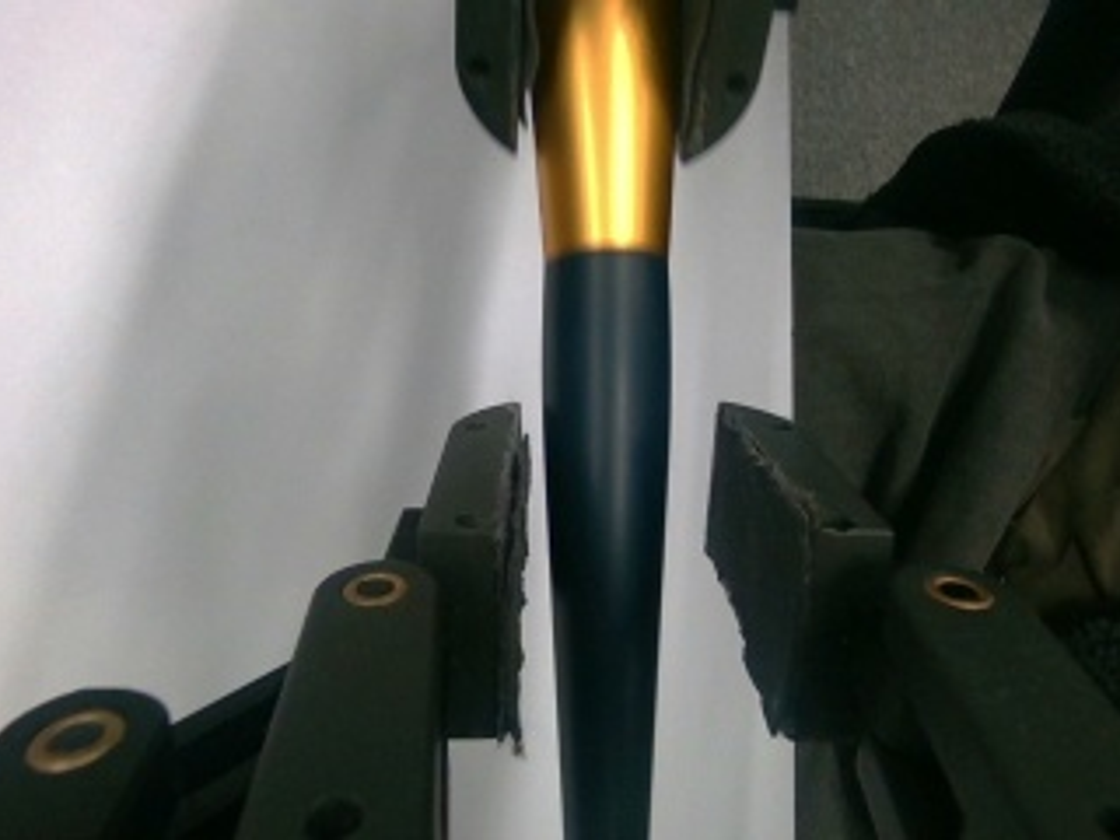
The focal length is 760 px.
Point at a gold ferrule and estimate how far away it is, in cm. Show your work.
Pixel: (607, 40)
Endpoints: (537, 129), (673, 129)
Span in pixels = 673 - 537 = 136 px
Actual span ~ 1.6 cm
Depth = focal length * actual span / span in pixels = 760 * 1.6 / 136 = 8.9 cm
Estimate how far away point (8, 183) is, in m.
0.208
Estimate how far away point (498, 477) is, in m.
0.084
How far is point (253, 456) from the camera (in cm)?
18.8
